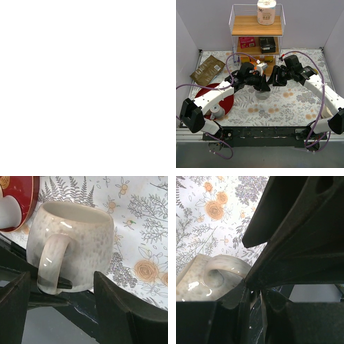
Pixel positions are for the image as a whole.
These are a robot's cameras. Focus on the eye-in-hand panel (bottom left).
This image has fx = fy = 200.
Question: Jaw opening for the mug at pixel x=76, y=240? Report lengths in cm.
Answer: approximately 8.6 centimeters

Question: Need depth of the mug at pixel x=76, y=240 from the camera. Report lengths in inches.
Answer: approximately 6.7 inches

